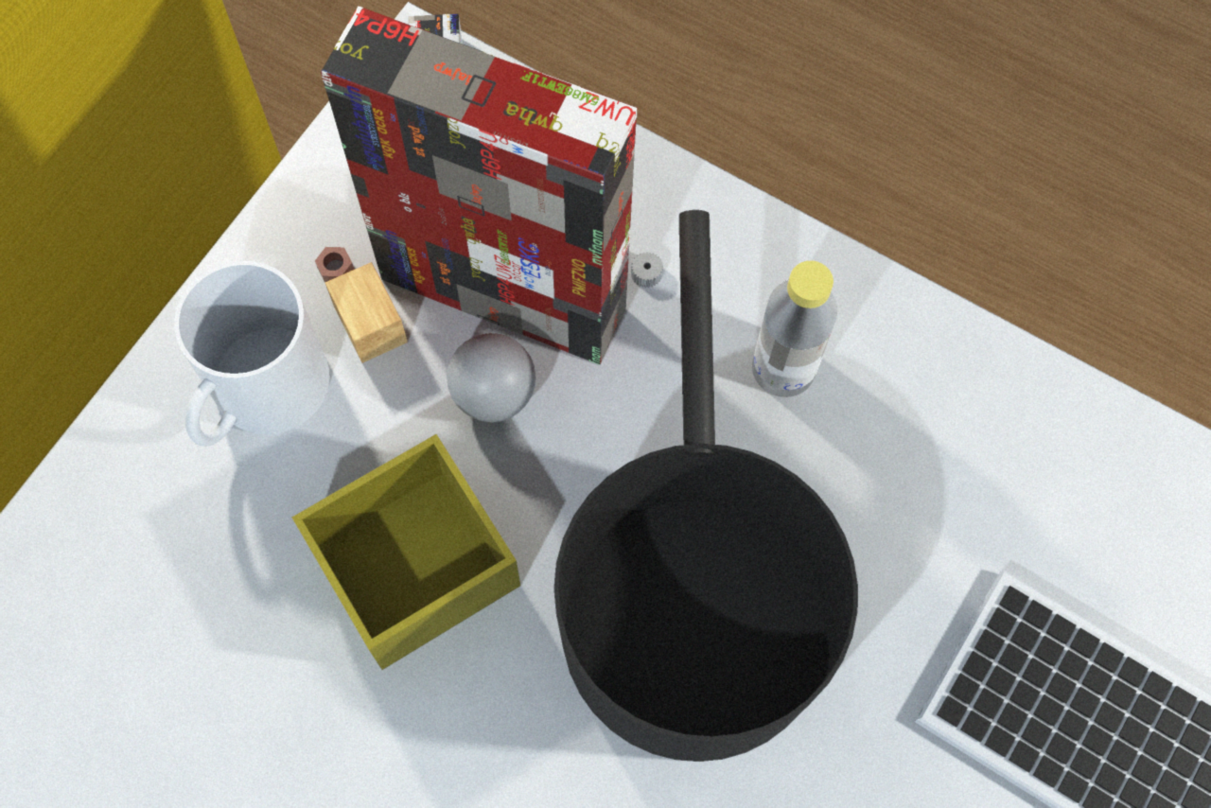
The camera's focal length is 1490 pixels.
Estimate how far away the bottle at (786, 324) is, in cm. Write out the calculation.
Physical size ≈ 4.8 cm
Endpoints: (763, 317), (828, 339)
Size in the image = √((828 − 763)² + (339 − 317)²) = 69 px
Depth = focal length × physical size ÷ size in the image = 1490 × 4.8 ÷ 69 = 103.7 cm
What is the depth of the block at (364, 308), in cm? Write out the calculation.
Physical size ≈ 6.6 cm
Endpoints: (347, 273), (386, 351)
Size in the image = √((386 − 347)² + (351 − 273)²) = 87 px
Depth = focal length × physical size ÷ size in the image = 1490 × 6.6 ÷ 87 = 113.0 cm
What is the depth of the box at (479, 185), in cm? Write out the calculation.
Physical size ≈ 21.0 cm
Endpoints: (339, 134), (629, 240)
Size in the image = √((629 − 339)² + (240 − 134)²) = 309 px
Depth = focal length × physical size ÷ size in the image = 1490 × 21.0 ÷ 309 = 101.3 cm
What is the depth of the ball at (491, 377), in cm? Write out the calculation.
Physical size ≈ 6.5 cm
Endpoints: (491, 333), (491, 421)
Size in the image = 421 − 333 = 88 px
Depth = focal length × physical size ÷ size in the image = 1490 × 6.5 ÷ 88 = 110.1 cm
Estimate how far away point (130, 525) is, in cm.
111.0
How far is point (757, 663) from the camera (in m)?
1.07
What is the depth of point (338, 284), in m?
1.14
